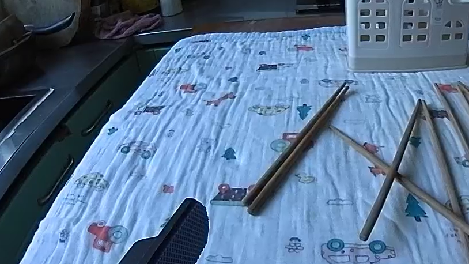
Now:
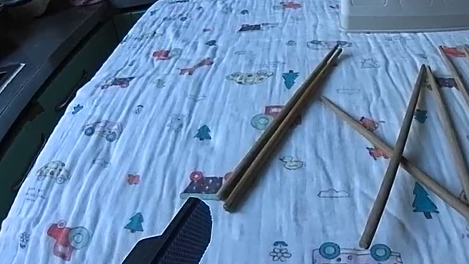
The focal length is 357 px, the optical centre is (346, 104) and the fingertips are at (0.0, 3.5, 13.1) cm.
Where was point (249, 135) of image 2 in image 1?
[269, 156]
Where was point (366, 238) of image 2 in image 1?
[363, 235]
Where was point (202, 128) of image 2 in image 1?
[228, 150]
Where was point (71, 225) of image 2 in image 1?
[111, 224]
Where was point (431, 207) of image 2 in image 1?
[420, 212]
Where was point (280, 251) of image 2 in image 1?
[295, 245]
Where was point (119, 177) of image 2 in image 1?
[155, 187]
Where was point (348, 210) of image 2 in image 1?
[352, 214]
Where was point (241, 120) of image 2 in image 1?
[262, 144]
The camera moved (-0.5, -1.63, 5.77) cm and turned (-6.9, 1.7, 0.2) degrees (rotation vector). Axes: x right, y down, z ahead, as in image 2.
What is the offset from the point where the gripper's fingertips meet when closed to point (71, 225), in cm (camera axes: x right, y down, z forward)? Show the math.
Match in image 1: (111, 224)
Lens distortion: too large to triangulate
Estimated depth ≈ 20.6 cm
Right of the camera ≈ -21.7 cm
Down from the camera ≈ 9.6 cm
From the fingertips = (right, down, depth) - fingertips = (-21.7, 9.6, 20.6) - (0.0, 3.5, 13.1) = (-21.7, 6.1, 7.5) cm
Would the fingertips close on that exact spot? no
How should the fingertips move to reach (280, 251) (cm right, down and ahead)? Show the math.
Match in image 1: (295, 245)
Lens distortion: large, but it mostly cancels out here
With the camera's turn undone = (295, 245) rotated by (6.9, -1.7, -0.2) degrees = (287, 198)
Disparity in y = 198 - 251 = -53 px
Pixels from centre = 198 - 104 = 94 px
Depth = (focal length * move down - pixels from centre * move ahead) / disparity = (357 * (-1.63) - 94 * 5.77) / (-53) = (-581.91 - 542.38) / (-53) = -1124.29 / (-53) = 21.2 cm
Right of the camera ≈ -4.2 cm
Down from the camera ≈ 9.4 cm
From the fingertips = (right, down, depth) - fingertips = (-4.2, 9.4, 21.2) - (0.0, 3.5, 13.1) = (-4.2, 5.9, 8.1) cm
Would the fingertips close on that exact spot? no
